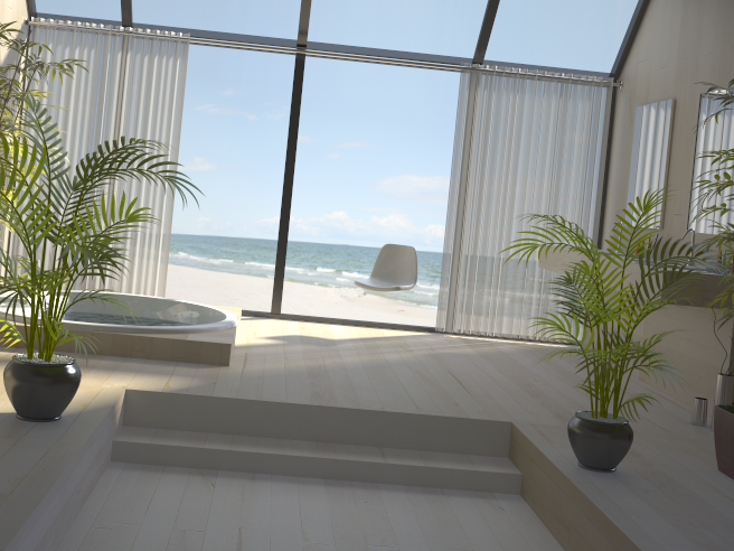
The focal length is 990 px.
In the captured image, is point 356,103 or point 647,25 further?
point 356,103

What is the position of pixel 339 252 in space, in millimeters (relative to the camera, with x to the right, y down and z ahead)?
(-500, -422, 17972)

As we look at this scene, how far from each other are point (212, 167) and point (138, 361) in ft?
41.0

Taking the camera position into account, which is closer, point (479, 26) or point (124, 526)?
point (124, 526)

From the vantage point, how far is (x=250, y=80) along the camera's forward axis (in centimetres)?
1751

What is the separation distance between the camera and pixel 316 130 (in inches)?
700

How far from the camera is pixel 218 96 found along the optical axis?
57.2 ft

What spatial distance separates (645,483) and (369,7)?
14820 millimetres

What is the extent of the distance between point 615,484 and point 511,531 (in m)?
0.46

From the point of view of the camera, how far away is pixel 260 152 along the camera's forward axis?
17681 millimetres

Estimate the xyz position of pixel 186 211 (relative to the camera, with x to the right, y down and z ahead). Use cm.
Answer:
(-322, -114, 1748)

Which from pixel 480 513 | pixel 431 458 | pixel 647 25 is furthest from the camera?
pixel 647 25

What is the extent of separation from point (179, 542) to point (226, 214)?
14.4 metres

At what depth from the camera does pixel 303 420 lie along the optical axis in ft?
15.5

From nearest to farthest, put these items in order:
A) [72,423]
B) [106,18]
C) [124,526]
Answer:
1. [124,526]
2. [72,423]
3. [106,18]

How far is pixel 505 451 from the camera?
483cm

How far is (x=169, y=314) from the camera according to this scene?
271 inches

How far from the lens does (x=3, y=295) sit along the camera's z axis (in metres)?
6.25

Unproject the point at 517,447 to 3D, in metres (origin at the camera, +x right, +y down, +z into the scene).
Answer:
(0.69, 0.79, 4.68)

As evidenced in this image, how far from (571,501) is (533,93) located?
438 centimetres

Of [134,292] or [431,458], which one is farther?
[134,292]

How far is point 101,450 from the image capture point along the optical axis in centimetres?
408

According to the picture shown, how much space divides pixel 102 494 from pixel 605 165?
16.9 feet
